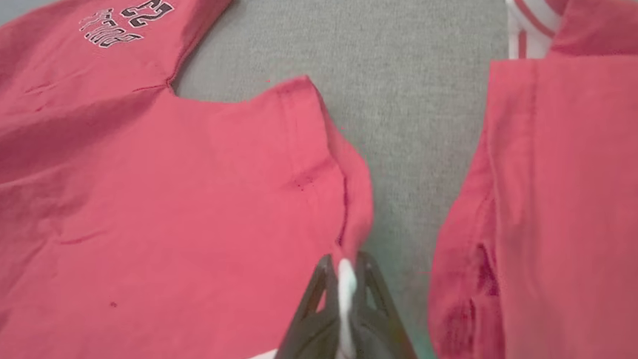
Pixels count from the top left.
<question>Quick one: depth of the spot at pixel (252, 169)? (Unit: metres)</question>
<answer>0.18 m</answer>
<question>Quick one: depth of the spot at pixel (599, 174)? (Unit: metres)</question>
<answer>0.12 m</answer>
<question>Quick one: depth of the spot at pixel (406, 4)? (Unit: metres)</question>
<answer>0.24 m</answer>
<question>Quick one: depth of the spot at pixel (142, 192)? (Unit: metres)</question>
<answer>0.20 m</answer>
